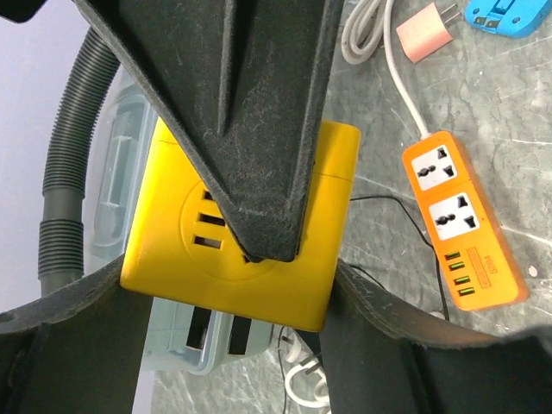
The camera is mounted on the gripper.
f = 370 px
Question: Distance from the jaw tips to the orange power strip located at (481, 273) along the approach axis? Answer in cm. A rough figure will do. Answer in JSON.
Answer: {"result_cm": 7}

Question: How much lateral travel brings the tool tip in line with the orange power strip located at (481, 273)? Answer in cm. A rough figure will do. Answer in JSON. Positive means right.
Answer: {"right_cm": 19}

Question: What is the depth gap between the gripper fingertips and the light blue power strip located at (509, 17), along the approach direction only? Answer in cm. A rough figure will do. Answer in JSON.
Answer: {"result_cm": 26}

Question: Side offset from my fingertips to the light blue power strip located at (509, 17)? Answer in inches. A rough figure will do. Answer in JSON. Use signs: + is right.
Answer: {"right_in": 9}

